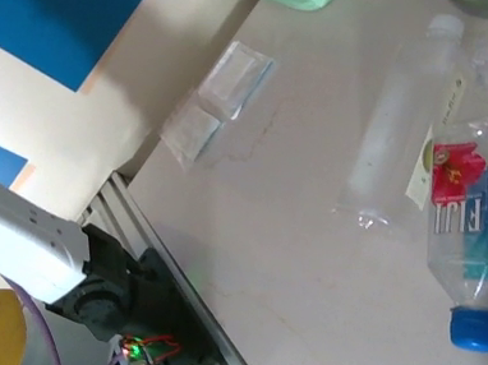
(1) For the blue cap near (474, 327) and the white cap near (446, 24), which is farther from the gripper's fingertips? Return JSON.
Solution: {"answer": "white cap"}
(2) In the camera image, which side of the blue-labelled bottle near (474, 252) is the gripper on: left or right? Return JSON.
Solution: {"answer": "left"}
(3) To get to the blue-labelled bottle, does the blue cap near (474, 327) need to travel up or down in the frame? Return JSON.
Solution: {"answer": "up"}
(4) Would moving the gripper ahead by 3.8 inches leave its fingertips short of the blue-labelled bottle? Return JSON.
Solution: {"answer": true}
